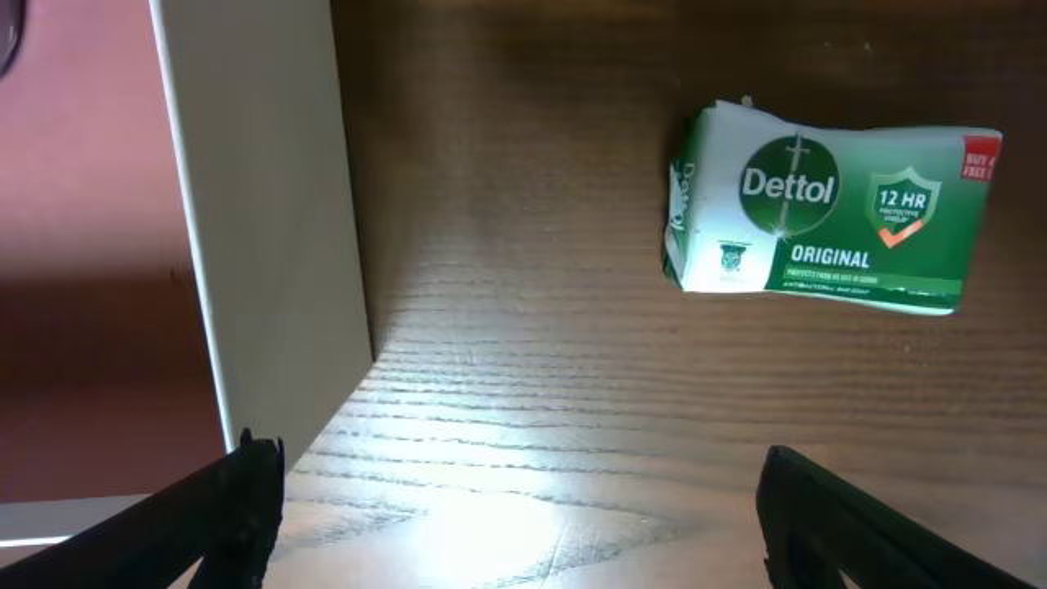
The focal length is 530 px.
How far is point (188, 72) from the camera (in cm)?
9.0
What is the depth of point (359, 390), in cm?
19.5
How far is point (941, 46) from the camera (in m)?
0.17
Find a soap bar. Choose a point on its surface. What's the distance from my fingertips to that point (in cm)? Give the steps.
Where the fingertips would meet: at (517, 487), depth ≈ 9.5 cm
Soap bar: at (826, 224), depth ≈ 15.0 cm
Ahead = object depth - fingertip depth = 15.0 - 9.5 = 5.5 cm
Right of the fingertips ≈ 8.8 cm
Down from the fingertips ≈ -5.4 cm
Total distance = √(ahead² + right² + down²) = √(5.5² + 8.8² + (-5.4)²) = 11.7 cm
